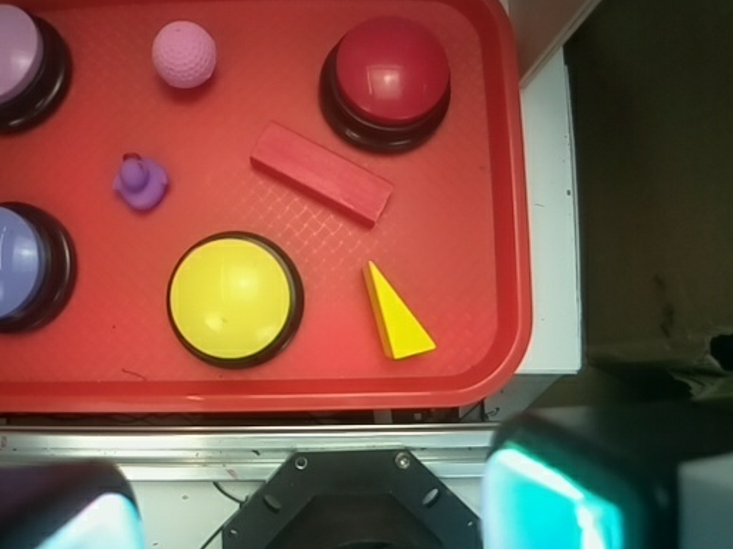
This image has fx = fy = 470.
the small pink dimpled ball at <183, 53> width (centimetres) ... 4
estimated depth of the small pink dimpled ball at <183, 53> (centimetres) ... 28
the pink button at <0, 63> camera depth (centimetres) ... 28
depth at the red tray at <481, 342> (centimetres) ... 31
